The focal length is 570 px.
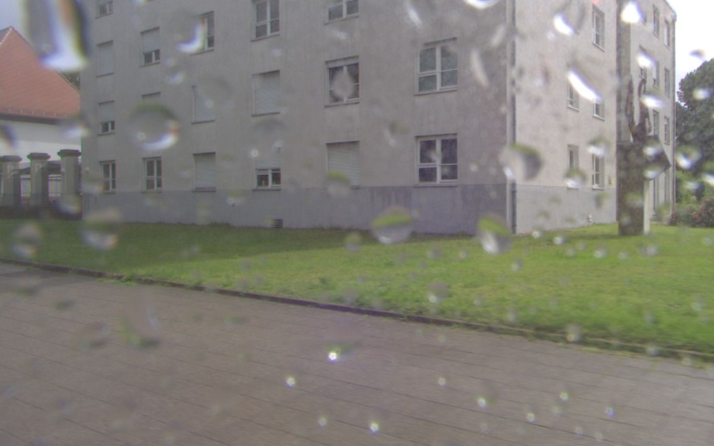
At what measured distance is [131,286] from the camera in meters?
9.71

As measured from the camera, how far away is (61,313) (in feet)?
25.9

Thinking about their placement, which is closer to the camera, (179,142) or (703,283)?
(703,283)

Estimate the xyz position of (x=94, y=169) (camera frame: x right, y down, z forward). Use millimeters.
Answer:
(-12708, -2568, 30266)

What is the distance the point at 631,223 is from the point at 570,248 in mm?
3914

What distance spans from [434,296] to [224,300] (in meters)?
2.96

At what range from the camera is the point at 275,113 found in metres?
21.6

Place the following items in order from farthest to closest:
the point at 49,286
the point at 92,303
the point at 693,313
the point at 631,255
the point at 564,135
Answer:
the point at 564,135 > the point at 631,255 > the point at 49,286 > the point at 92,303 > the point at 693,313

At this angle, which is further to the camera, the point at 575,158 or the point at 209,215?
the point at 209,215

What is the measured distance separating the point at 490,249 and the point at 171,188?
57.4ft

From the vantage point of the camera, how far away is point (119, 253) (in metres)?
13.6

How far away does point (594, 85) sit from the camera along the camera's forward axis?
21.5m

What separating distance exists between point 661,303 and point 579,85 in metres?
15.3

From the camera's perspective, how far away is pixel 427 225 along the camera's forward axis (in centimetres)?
1730

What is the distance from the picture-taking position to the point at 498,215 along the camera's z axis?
51.4 ft

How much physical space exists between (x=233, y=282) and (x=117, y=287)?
2.01m

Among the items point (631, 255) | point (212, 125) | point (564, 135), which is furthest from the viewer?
point (212, 125)

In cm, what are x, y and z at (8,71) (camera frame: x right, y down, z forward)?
(-2536, -1083, 4613)

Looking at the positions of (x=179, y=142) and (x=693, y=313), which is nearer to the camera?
(x=693, y=313)

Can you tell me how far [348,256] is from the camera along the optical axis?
40.2 ft

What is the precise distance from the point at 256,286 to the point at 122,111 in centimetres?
2272

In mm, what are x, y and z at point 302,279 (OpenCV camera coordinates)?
(-789, 810, 8858)

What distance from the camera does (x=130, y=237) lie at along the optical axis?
18279 mm
